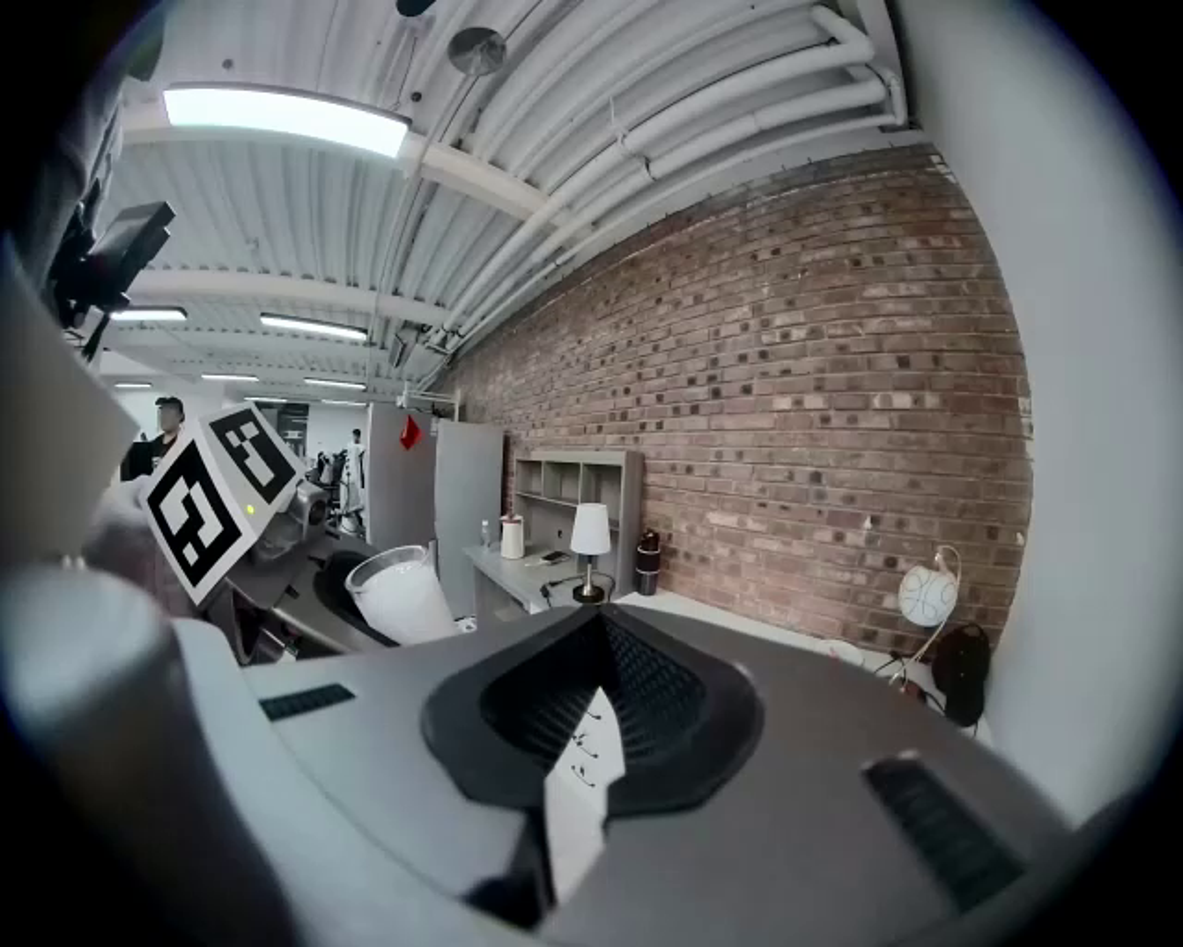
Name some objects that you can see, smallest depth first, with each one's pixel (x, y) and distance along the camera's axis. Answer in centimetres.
white table lamp: [590, 537], 102.2 cm
white canister: [512, 541], 142.0 cm
grey shelf unit: [549, 485], 151.8 cm

